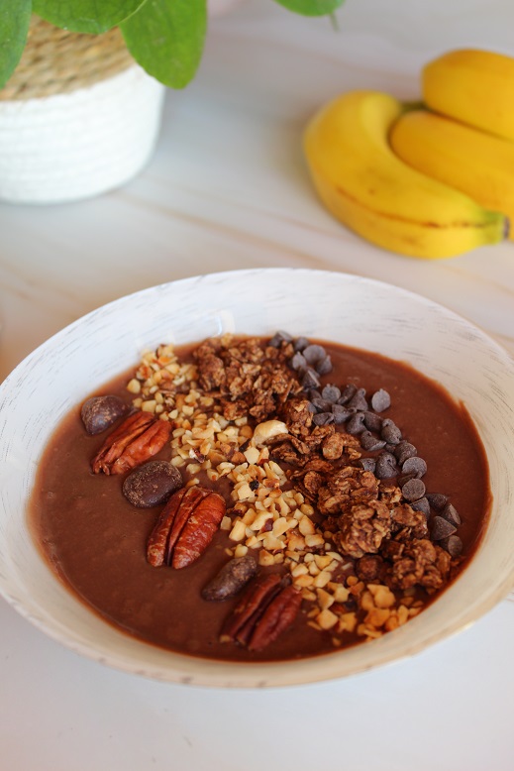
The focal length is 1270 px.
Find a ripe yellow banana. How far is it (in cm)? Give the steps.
Pixel: (387, 184)
Endpoints: (312, 119), (468, 250)
Size in pixels = sqrt((468 - 312)**2 + (250 - 119)**2) = 204 px
Actual size ~ 12.5 cm
Distance = focal length * actual size / size in pixels = 1270 * 12.5 / 204 = 77.8 cm
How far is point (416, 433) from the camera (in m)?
0.641
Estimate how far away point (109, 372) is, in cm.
68.2
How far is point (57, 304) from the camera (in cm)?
76.7
